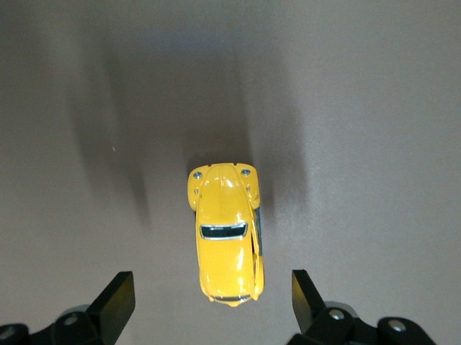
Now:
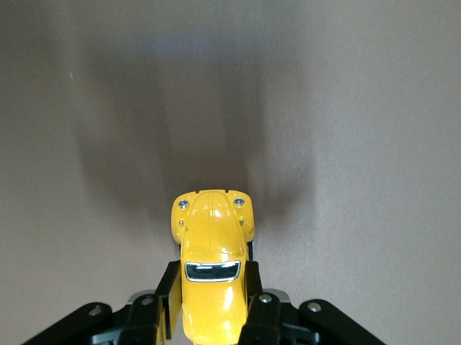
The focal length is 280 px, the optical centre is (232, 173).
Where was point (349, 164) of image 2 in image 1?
[349, 216]
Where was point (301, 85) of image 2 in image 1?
[308, 156]
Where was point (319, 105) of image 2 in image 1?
[323, 171]
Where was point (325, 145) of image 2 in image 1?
[329, 202]
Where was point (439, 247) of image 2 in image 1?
[425, 278]
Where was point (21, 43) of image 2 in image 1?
[75, 127]
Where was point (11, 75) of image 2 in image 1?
[66, 153]
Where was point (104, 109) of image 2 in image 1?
[145, 178]
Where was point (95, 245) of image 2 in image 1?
[139, 286]
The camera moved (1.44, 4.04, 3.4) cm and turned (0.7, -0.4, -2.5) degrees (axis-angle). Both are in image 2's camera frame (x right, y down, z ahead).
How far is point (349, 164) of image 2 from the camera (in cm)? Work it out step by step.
Same point in image 1: (349, 216)
Lens distortion: small
Corrected for the turn = (349, 216) rotated by (-0.7, 0.4, 2.5) degrees = (349, 225)
Disparity in y = 225 - 164 = 61 px
Pixels from centre = 225 - 173 = 52 px
Depth = (focal length · move down - pixels from centre · move ahead) / disparity = (280 · 4.04 - 52 · 3.4) / 61 = (1131.2 - 176.8) / 61 = 954.4 / 61 = 15.6 cm
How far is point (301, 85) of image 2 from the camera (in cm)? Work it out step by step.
Same point in image 1: (308, 156)
Lens distortion: small
Corrected for the turn = (308, 156) rotated by (-0.7, 0.4, 2.5) degrees = (311, 163)
Disparity in y = 163 - 85 = 78 px
Pixels from centre = 163 - 173 = -10 px
Depth = (focal length · move down - pixels from centre · move ahead) / disparity = (280 · 4.04 - (-10) · 3.4) / 78 = (1131.2 - (-34)) / 78 = 1165.2 / 78 = 14.9 cm
